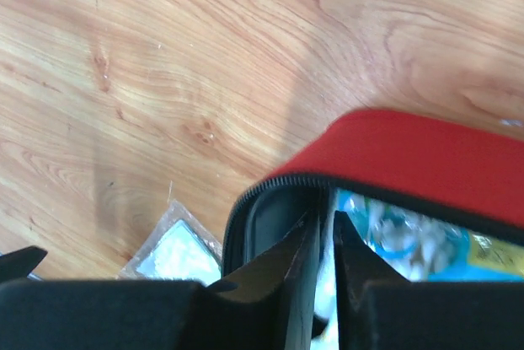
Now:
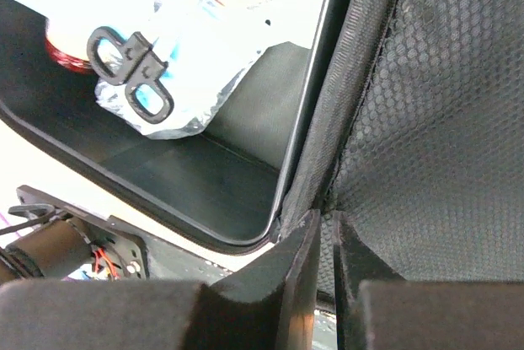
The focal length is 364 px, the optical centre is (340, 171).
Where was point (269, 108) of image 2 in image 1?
hidden
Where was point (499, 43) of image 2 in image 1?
out of view
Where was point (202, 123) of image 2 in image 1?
hidden
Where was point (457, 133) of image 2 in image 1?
out of view
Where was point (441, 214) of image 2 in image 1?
out of view
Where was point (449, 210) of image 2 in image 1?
out of view
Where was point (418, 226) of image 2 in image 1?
out of view
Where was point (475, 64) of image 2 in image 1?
out of view
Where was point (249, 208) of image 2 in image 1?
out of view
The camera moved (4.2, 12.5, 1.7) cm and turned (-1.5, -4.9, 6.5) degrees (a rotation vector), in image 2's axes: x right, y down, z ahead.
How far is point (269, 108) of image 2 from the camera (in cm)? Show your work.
Same point in image 1: hidden, so can't triangulate
Depth ~ 25.3 cm
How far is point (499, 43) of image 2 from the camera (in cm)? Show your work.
Same point in image 1: out of view, so can't triangulate
Depth ~ 11.2 cm
